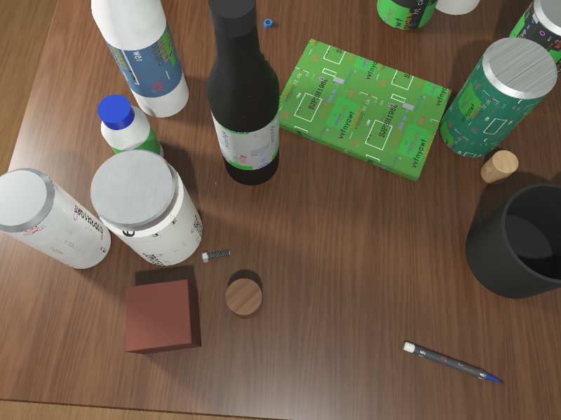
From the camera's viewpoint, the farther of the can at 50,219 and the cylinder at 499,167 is the cylinder.
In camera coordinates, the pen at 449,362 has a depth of 16.8 inches.
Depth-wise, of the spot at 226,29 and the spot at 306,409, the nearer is the spot at 226,29.
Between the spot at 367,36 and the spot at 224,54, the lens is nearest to the spot at 224,54.
